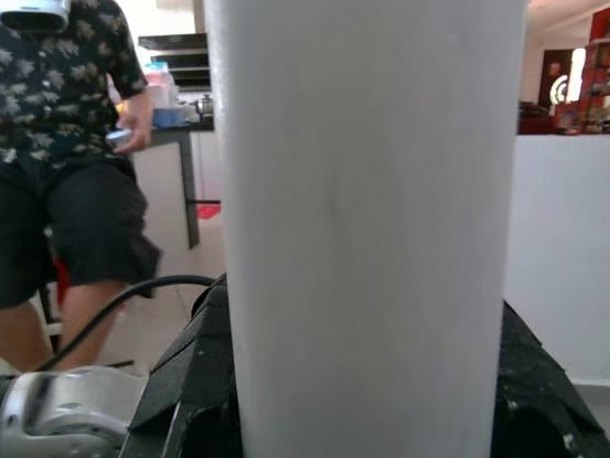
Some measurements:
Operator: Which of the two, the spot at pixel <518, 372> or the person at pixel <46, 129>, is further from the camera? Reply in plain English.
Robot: The person at pixel <46, 129> is further away.
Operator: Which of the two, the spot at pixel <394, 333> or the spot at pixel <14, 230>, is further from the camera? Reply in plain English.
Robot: The spot at pixel <14, 230> is further away.
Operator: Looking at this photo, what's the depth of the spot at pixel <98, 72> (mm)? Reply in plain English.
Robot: Close to 1175 millimetres.
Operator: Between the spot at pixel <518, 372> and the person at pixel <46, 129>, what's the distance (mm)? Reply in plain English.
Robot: ~1299 millimetres
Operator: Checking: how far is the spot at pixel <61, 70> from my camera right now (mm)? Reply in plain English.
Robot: Roughly 1107 millimetres from the viewpoint.
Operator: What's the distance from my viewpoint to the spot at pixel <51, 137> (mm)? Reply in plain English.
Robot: 1139 millimetres or so.
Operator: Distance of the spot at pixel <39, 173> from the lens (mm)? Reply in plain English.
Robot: It's 1114 millimetres away.
